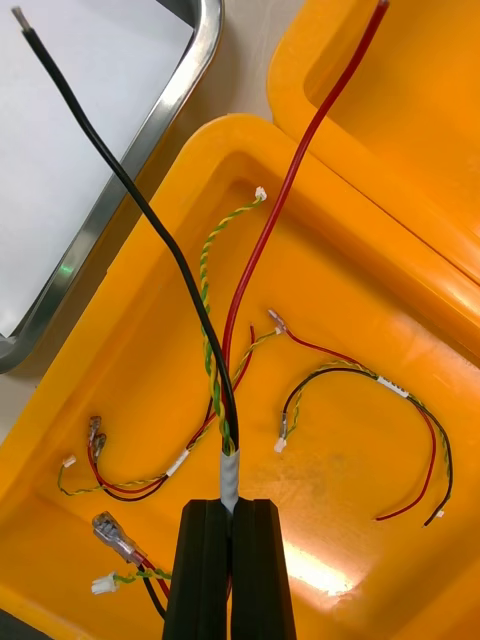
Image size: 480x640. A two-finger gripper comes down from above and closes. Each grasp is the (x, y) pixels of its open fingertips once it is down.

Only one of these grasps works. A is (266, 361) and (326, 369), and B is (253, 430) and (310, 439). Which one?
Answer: B

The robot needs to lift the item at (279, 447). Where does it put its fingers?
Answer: [[245, 446], [322, 415]]

